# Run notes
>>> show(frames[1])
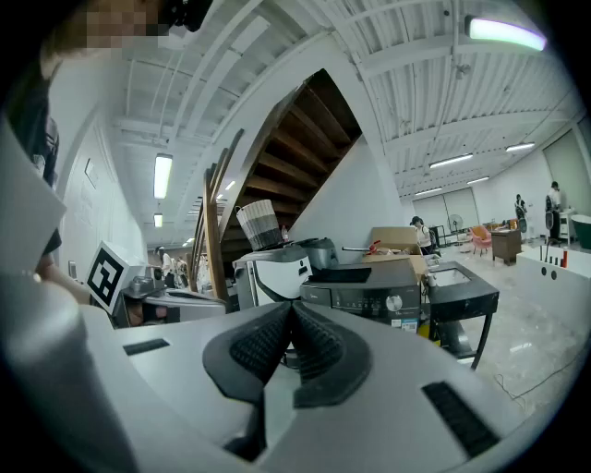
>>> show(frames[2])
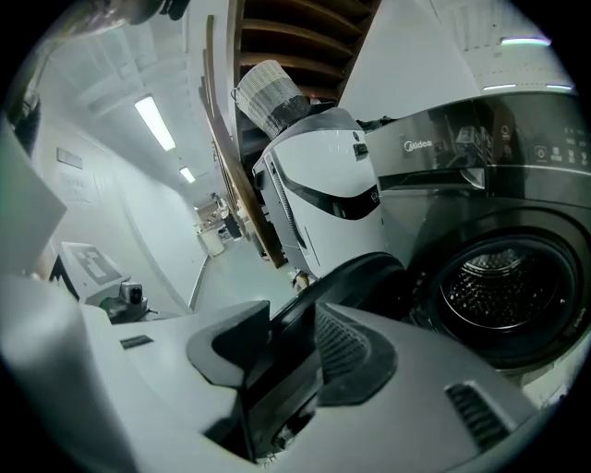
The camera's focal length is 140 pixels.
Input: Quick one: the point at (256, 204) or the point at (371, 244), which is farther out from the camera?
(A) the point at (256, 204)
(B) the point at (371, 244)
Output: (A)
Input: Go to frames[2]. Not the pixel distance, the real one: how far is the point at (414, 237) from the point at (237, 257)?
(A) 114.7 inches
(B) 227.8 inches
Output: (A)
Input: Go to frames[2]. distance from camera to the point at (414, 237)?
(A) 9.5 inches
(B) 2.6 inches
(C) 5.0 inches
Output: (A)
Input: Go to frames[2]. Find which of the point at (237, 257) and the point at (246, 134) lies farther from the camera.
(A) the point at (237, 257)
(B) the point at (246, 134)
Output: (A)
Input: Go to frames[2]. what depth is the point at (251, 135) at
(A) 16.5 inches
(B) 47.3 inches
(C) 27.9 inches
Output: (B)
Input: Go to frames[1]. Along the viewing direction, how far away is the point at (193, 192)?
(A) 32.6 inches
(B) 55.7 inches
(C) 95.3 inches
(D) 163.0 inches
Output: (C)
